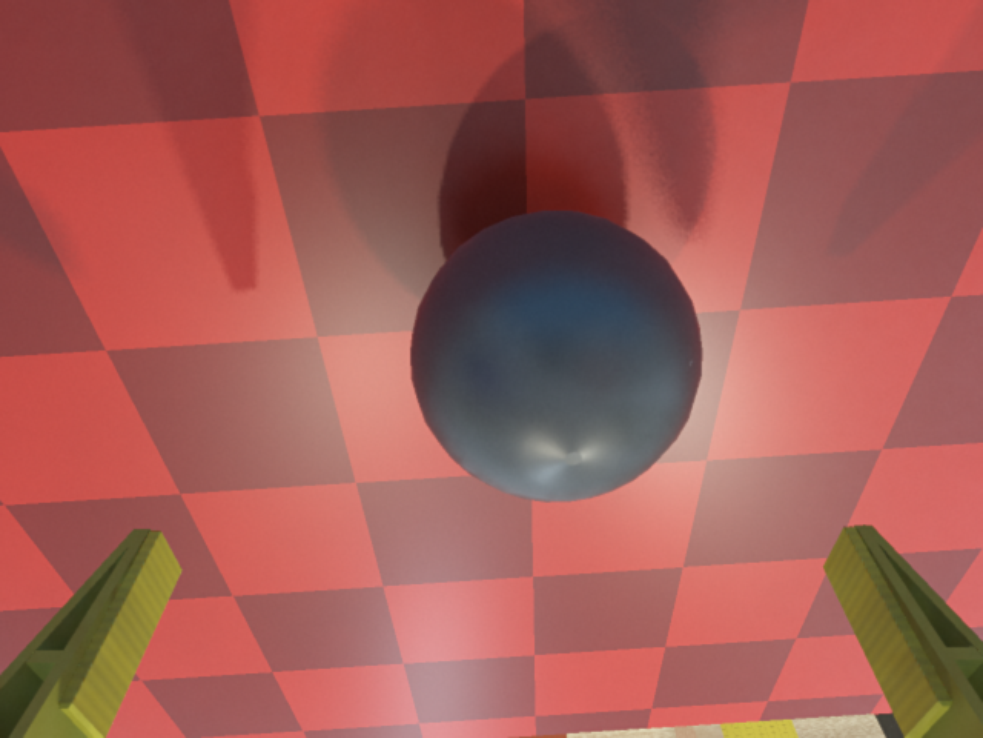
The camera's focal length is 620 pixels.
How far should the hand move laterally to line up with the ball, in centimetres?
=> Right: 0.7 centimetres.
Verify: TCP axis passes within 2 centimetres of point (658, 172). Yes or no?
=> No.
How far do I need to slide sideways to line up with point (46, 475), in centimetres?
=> Left: 10.3 centimetres.
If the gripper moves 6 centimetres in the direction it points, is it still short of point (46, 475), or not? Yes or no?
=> No.
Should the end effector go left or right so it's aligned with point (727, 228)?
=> Right.
